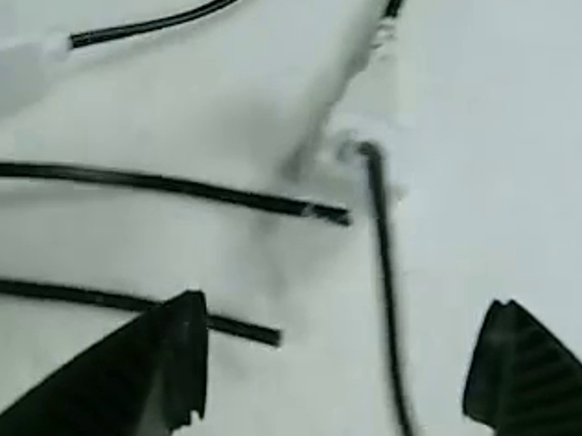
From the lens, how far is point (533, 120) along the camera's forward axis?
0.284m

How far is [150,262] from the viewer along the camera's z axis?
259 mm

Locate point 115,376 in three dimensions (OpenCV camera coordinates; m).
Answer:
(-0.024, 0.021, 0.111)

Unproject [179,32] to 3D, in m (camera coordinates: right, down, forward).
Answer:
(-0.038, -0.063, 0.279)

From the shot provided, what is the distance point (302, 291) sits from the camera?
0.262 m

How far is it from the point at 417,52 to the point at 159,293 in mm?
119

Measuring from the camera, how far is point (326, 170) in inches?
8.97

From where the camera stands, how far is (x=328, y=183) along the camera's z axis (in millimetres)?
248

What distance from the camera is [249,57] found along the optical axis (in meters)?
0.279

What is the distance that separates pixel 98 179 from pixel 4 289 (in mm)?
44

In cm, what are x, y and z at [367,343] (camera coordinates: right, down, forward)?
(2.3, 3.9, 26.0)

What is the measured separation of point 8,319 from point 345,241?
107mm

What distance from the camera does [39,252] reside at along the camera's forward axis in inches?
10.08

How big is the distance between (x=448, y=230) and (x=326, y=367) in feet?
0.193

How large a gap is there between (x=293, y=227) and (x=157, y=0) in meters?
0.091

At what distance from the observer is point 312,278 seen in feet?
0.863

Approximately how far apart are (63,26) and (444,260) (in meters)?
0.147

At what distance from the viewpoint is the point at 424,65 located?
0.934 feet
